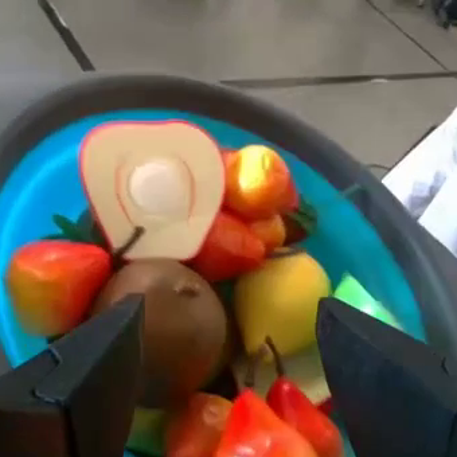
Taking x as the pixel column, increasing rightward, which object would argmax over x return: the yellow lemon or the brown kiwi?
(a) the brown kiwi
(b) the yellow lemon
(b)
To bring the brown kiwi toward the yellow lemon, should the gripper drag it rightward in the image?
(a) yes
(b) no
(a)
